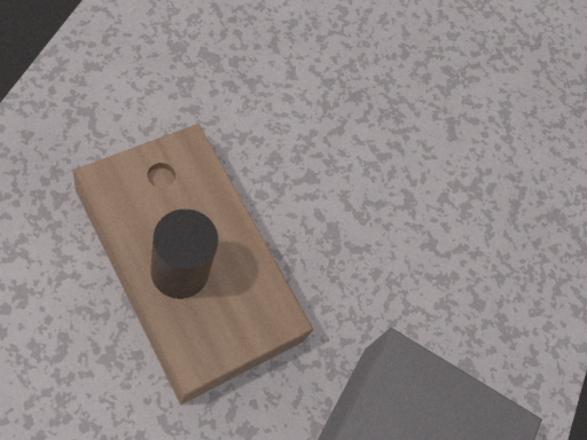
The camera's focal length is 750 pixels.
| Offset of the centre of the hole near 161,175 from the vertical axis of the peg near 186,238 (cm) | 4 centimeters |
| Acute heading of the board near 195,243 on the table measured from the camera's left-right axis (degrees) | 61° |
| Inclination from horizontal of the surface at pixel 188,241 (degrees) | 0° |
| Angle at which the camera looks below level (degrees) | 64° |
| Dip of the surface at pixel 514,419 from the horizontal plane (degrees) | 0° |
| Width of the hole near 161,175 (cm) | 1 centimeter |
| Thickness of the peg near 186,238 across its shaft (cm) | 2 centimeters |
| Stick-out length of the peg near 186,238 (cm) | 3 centimeters |
